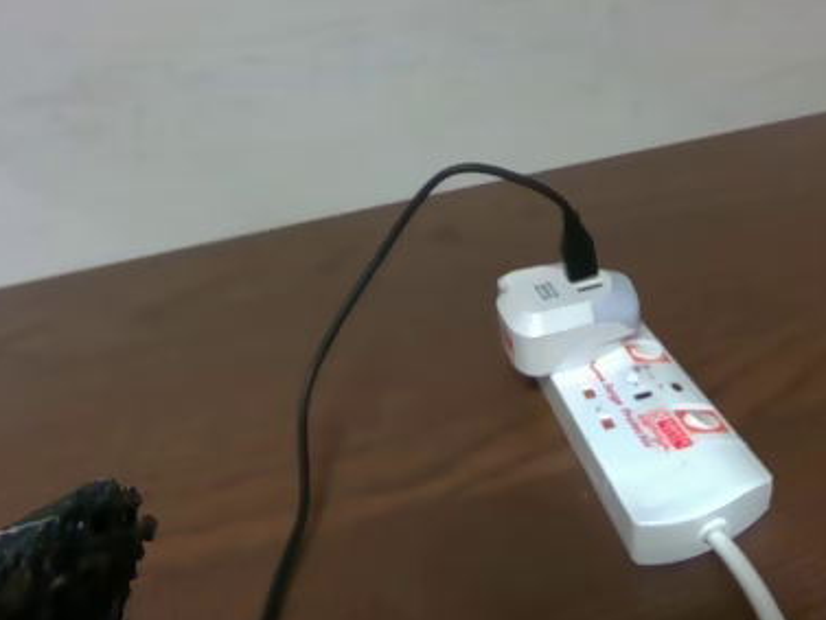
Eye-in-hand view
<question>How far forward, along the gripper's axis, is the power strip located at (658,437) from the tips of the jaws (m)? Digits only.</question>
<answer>0.177</answer>
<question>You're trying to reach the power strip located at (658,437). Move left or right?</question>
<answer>right</answer>
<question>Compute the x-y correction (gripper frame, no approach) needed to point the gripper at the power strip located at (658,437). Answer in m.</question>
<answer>0.078 to the right, 0.115 down</answer>
